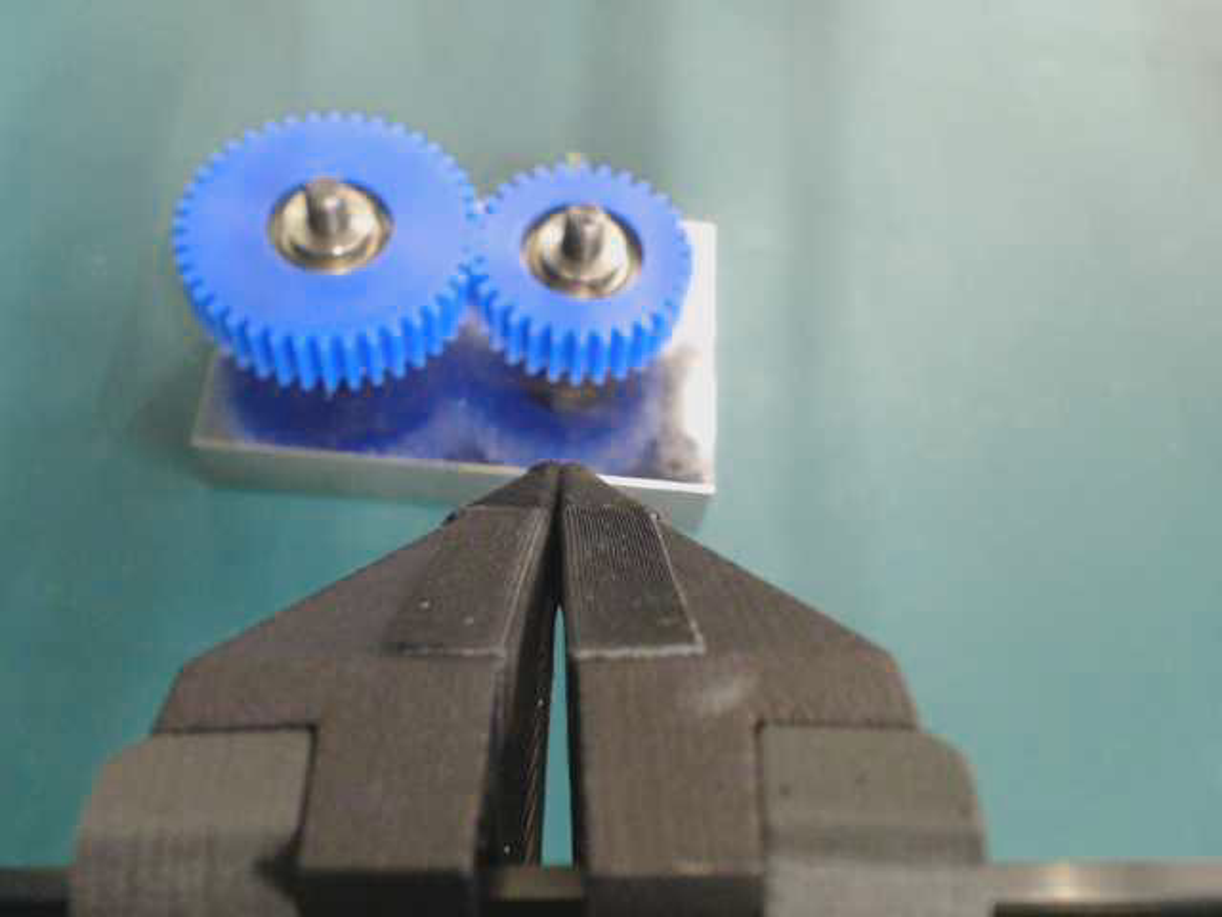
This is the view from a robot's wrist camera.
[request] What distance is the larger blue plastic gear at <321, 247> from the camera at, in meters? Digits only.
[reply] 0.319
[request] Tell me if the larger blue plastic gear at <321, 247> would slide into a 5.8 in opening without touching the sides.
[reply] yes
